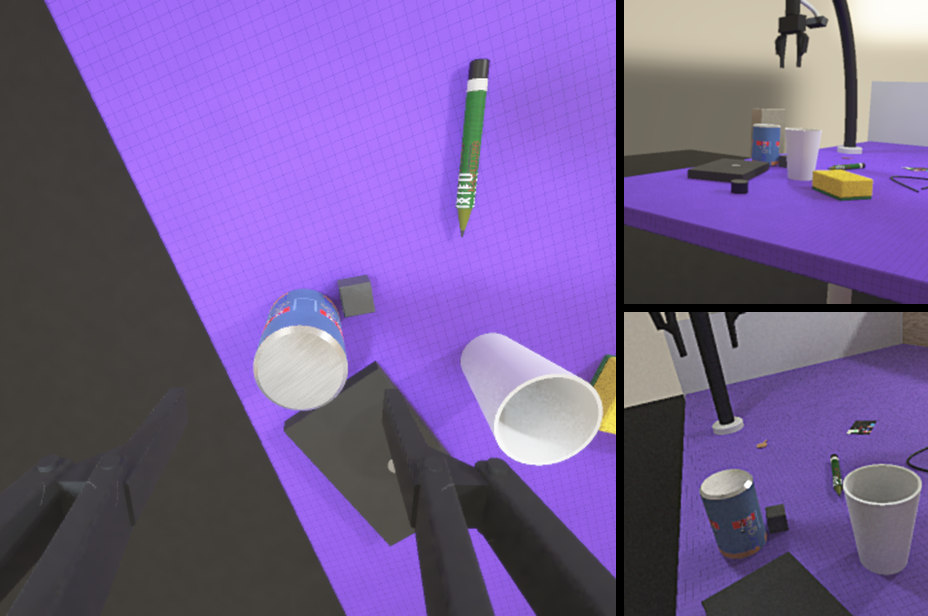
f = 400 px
sensor-to-box @ (360, 450) distance ... 43.6 centimeters
viewer distance to the marker @ (471, 139) ... 34.0 centimeters
distance camera to the can @ (301, 351) ... 30.2 centimeters
